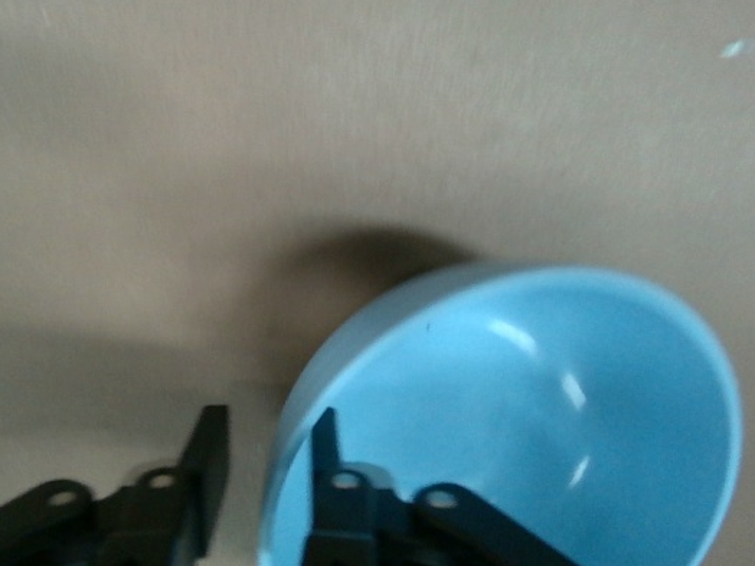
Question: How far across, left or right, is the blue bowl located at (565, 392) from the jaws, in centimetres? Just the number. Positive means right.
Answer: 9.7

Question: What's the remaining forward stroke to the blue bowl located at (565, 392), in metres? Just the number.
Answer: 0.021

